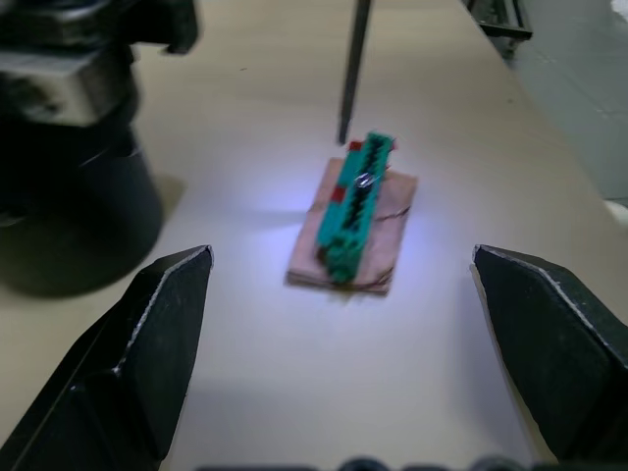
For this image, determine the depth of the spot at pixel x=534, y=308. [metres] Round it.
0.07m, roughly.

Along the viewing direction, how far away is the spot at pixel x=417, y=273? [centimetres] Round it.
10cm.

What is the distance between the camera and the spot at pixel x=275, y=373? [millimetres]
I'd estimate 86mm.

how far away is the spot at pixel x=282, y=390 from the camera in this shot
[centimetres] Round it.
About 8cm from the camera.

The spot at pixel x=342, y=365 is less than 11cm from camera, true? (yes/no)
yes

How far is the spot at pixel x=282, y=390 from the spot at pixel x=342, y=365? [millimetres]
~15mm

